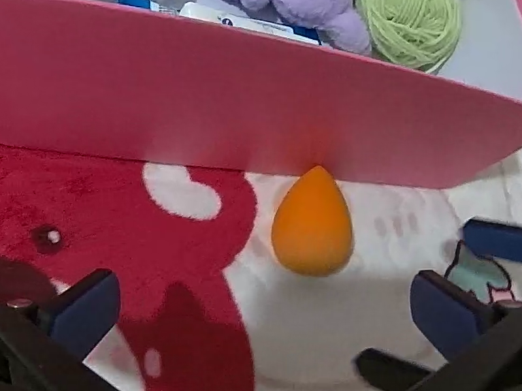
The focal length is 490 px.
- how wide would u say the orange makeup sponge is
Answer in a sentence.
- It's about 3.8 centimetres across.
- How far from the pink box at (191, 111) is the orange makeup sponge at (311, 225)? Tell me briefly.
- Roughly 7.8 centimetres.
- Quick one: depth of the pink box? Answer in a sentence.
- Its depth is about 19.0 centimetres.
